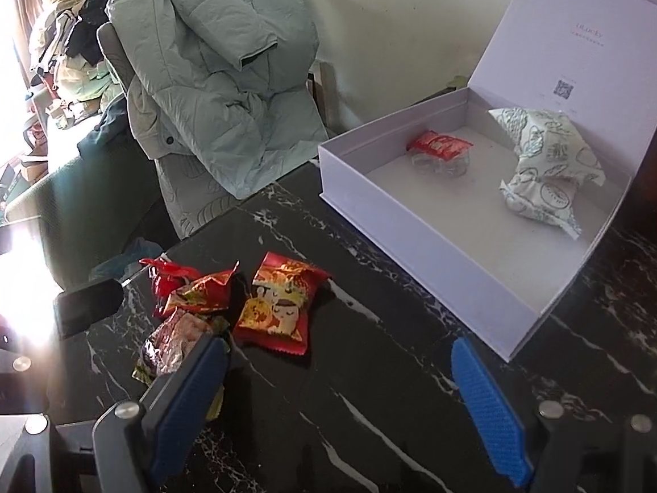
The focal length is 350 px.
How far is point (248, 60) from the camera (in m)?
0.67
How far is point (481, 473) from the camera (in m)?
0.17
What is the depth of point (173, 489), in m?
0.17
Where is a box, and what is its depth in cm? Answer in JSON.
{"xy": [589, 38], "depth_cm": 26.5}
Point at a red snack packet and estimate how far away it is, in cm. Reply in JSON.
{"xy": [273, 320], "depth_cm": 22.9}
